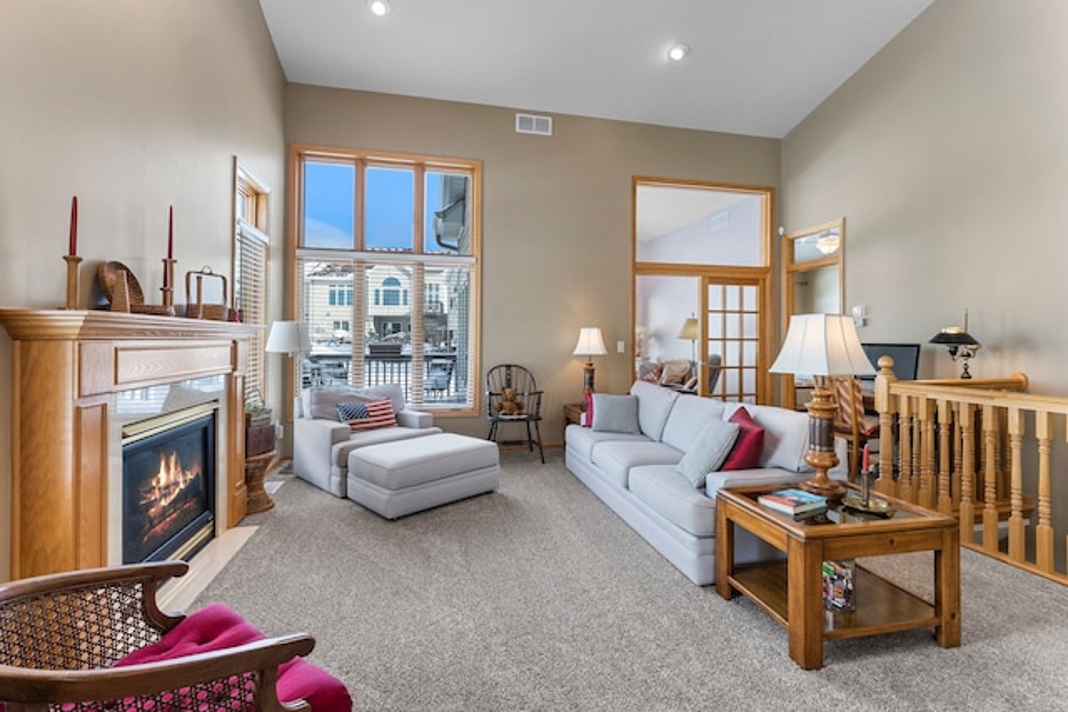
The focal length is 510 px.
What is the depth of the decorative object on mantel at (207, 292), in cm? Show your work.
Endpoints: (207, 269), (207, 319)
Physical size ≈ 29.5 cm
Apparent size = 319 − 269 = 50 px
Depth = focal length × physical size ÷ apparent size = 510 × 29.5 ÷ 50 = 300.9 cm
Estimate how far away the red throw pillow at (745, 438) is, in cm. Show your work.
Endpoints: (744, 406), (733, 471)
Physical size ≈ 36.6 cm
Apparent size = √((744 − 733)² + (471 − 406)²) = 66 px
Depth = focal length × physical size ÷ apparent size = 510 × 36.6 ÷ 66 = 282.8 cm
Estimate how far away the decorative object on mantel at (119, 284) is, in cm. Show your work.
Endpoints: (108, 261), (132, 312)
Physical size ≈ 24.9 cm
Apparent size = √((132 − 108)² + (312 − 261)²) = 56 px
Depth = focal length × physical size ÷ apparent size = 510 × 24.9 ÷ 56 = 226.8 cm
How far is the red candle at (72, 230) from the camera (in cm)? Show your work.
Endpoints: (73, 195), (72, 256)
Physical size ≈ 23.4 cm
Apparent size = √((73 − 72)² + (256 − 195)²) = 61 px
Depth = focal length × physical size ÷ apparent size = 510 × 23.4 ÷ 61 = 195.6 cm
